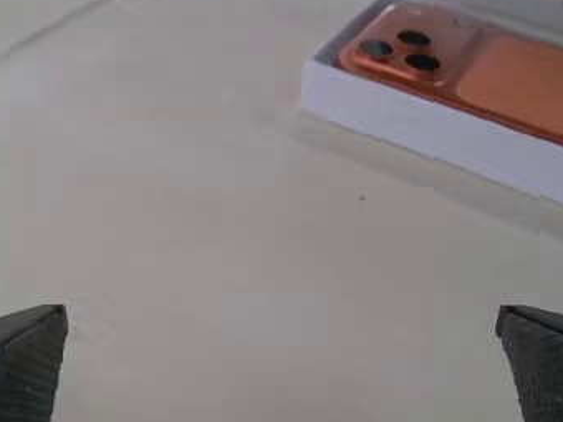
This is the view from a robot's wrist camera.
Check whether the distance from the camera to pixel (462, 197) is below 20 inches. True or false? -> true
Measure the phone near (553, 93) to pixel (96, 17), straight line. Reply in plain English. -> I get 7.8 inches.
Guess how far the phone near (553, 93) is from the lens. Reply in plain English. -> Approximately 10.2 inches.
